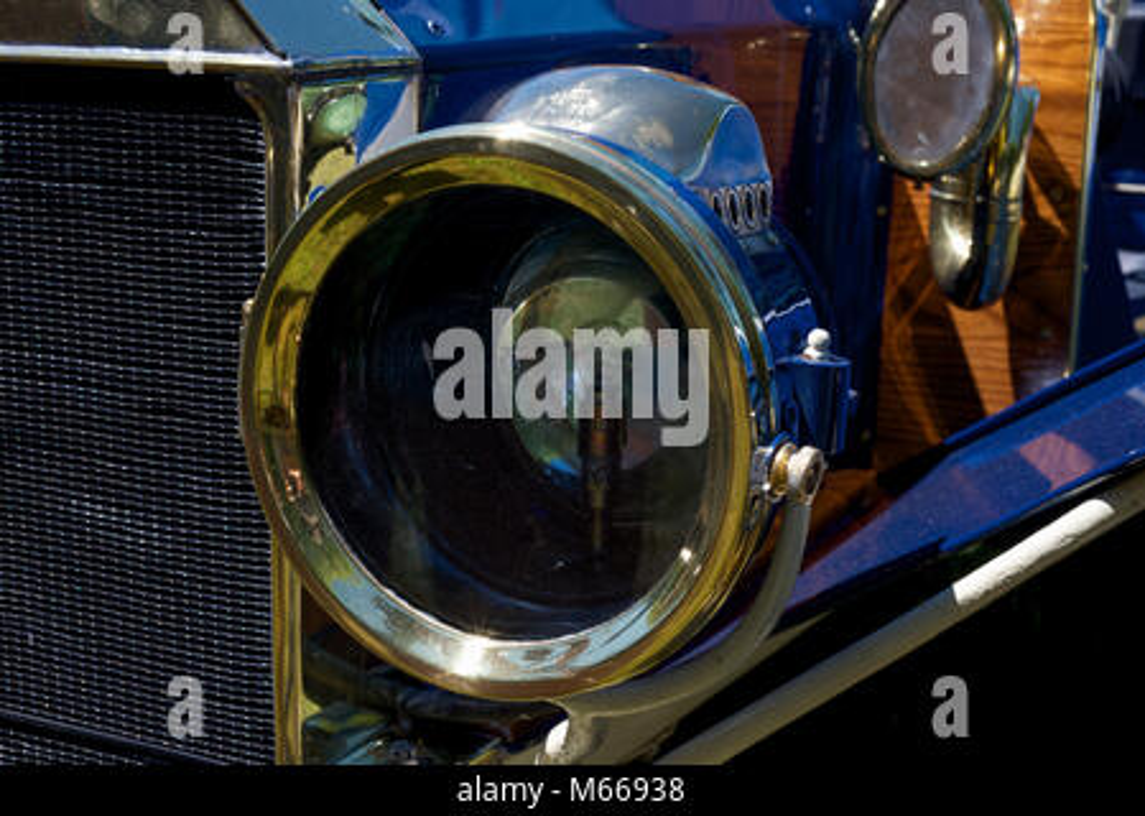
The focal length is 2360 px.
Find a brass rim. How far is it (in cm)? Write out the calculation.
Position in the image: (694, 299)
Edge pixels: (495, 126), (521, 697)
Apparent size = √((521 - 495)² + (697 - 126)²) = 572 px
Actual size ≈ 23.0 cm
Depth = focal length × actual size / apparent size = 2360 × 23.0 / 572 = 94.9 cm
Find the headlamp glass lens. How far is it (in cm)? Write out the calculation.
Position in the image: (485, 462)
Edge pixels: (404, 207), (603, 620)
Apparent size = √((603 - 404)² + (620 - 207)²) = 458 px
Actual size ≈ 20.3 cm
Depth = focal length × actual size / apparent size = 2360 × 20.3 / 458 = 104.6 cm
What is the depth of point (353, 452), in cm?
106.6
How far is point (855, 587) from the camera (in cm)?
111.9
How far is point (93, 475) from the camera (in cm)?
112.9
